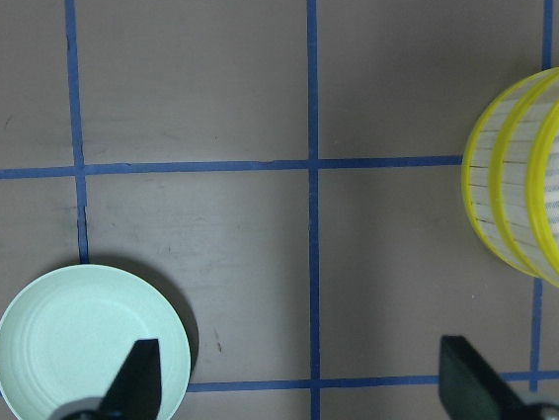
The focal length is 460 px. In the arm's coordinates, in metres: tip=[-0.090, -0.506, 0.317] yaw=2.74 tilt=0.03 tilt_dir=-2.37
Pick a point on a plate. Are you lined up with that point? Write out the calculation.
Plate: at (66, 335)
Going straight down, the gripper lands at: (270, 214)
Gap right in the picture ≈ -0.216 m
Gap up in the picture ≈ -0.126 m
Picture right, in the arm's axes = (cos(yaw), sin(yaw)) = (cos(2.74), sin(2.74)) = (-0.920, 0.391)
Picture up, in the arm's axes = (-sin(yaw), cos(yaw)) = (-0.391, -0.920)
Move = gap right × picture right + gap up × picture up = -0.216 × (-0.920, 0.391) + (-0.126) × (-0.391, -0.920) = (0.248, 0.031) m
Target = tip + move = (-0.090, -0.506) + (0.248, 0.031) = (0.158, -0.475) m
Length of the move = √(0.248² + 0.031²) = 0.250 m
Lined up (within 0.02 m)? 0.250 ≥ 0.02, so no
